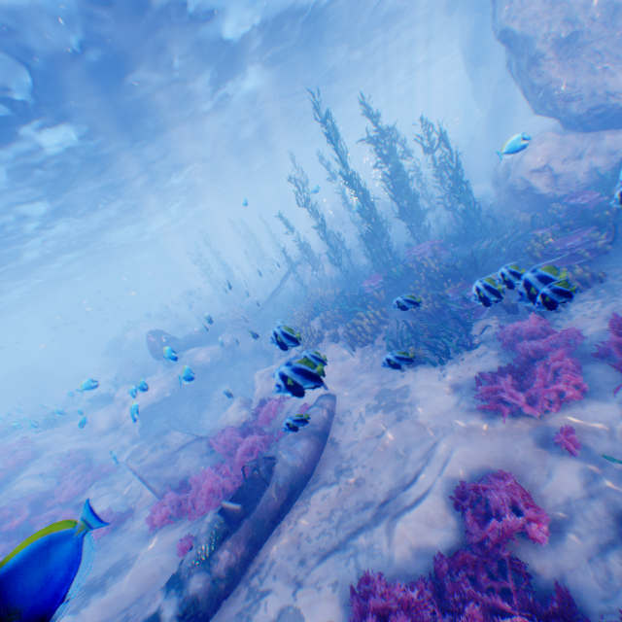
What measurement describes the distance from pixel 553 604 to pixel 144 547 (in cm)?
787

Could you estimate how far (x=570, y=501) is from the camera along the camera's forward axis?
172 inches

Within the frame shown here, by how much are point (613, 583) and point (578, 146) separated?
12.9 m

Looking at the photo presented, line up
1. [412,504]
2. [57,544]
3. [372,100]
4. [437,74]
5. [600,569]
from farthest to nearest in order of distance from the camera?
1. [437,74]
2. [372,100]
3. [412,504]
4. [600,569]
5. [57,544]

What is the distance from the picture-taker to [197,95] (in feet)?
52.1

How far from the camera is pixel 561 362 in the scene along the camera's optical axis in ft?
19.4

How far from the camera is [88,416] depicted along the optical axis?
19.8 meters

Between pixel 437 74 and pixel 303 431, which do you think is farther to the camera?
pixel 437 74

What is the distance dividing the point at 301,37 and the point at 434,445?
19.5m

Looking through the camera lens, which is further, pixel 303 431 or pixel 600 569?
pixel 303 431

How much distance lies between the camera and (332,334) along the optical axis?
12391 millimetres

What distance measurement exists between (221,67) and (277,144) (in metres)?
19.7

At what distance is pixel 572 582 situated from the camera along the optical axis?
3.67m

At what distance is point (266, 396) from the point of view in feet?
36.3

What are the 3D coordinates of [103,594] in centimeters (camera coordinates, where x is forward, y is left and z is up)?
(611, 408, -557)

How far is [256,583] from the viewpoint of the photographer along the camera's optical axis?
16.8 feet

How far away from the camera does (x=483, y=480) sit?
5234mm

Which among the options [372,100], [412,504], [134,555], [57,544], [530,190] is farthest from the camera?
[372,100]

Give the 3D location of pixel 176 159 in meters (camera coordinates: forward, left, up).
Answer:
(22.39, 9.69, 10.88)

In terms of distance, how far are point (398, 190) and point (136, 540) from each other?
1464 cm

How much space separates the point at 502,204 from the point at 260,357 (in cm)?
1511

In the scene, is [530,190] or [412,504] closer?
[412,504]

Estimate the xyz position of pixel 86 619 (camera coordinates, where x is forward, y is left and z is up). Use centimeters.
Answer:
(562, 406, -557)
